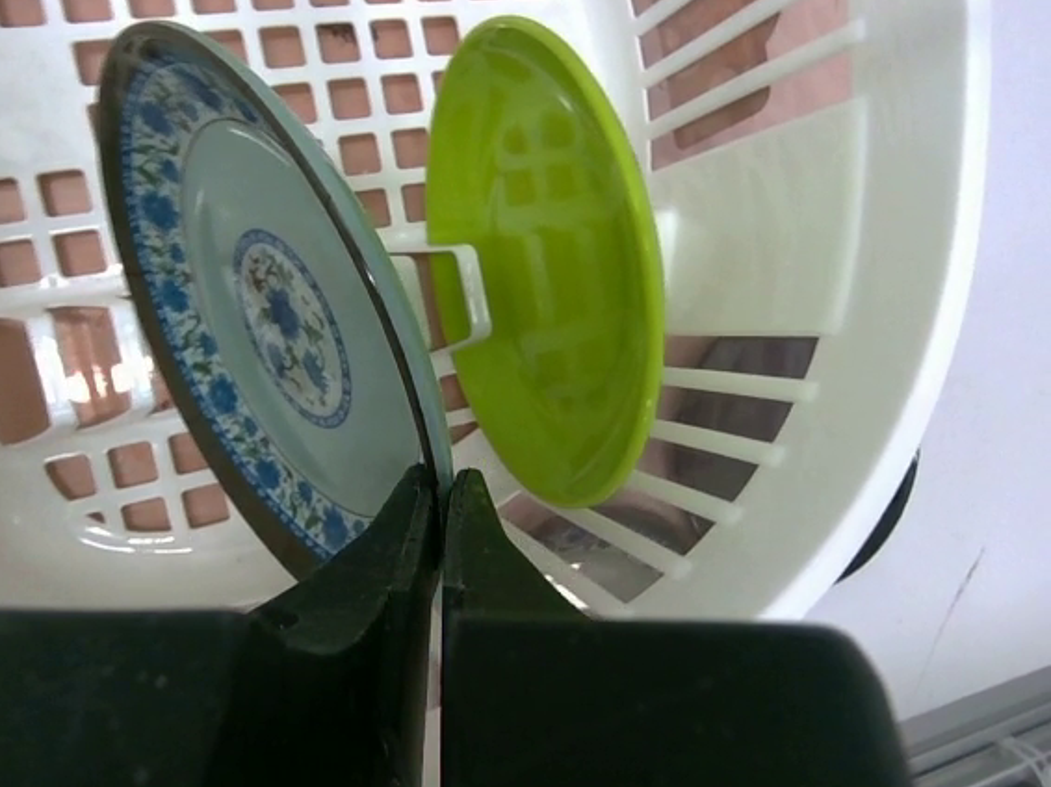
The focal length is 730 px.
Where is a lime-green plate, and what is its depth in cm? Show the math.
Pixel: (533, 167)
Opposite edges: (497, 20), (597, 501)
Span in the image = √((597 - 497)² + (501 - 20)²) = 491 px
Actual span ≈ 13.8 cm
Distance from the camera = focal length × actual span / span in the image = 730 × 13.8 / 491 = 20.5 cm
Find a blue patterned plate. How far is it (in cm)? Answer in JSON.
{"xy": [277, 320], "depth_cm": 19.2}
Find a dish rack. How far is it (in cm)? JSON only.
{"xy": [801, 93], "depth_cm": 23.5}
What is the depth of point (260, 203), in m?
0.17
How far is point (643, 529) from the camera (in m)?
0.23
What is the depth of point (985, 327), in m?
0.42
